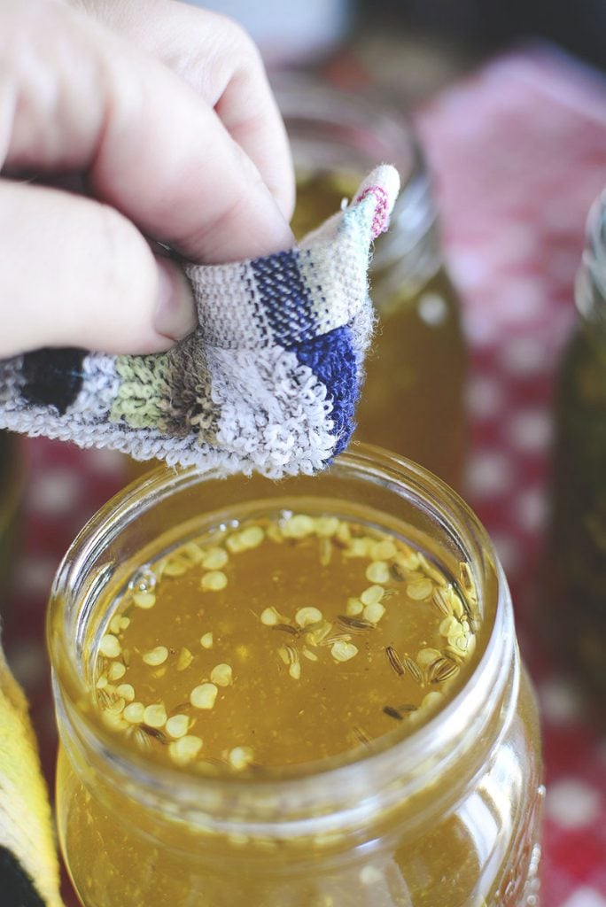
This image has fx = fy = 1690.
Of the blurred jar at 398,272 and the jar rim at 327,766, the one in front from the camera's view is the jar rim.
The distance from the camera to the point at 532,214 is 64 cm.
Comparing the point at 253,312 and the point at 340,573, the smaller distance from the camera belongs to the point at 253,312.
